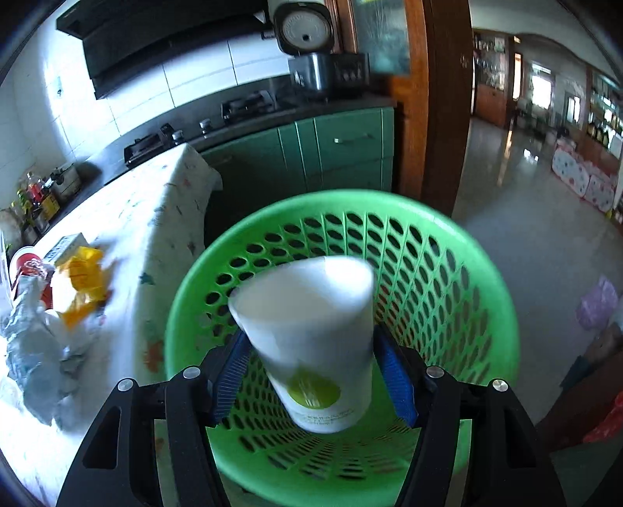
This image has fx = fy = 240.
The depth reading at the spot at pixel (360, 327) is 10cm.
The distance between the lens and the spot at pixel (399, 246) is 25cm.
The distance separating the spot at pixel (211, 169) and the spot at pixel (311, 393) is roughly 65cm.
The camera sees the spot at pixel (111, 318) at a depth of 15cm.
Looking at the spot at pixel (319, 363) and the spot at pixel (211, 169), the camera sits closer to the spot at pixel (319, 363).
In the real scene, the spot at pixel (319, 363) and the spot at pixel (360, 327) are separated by 2cm, point to point.
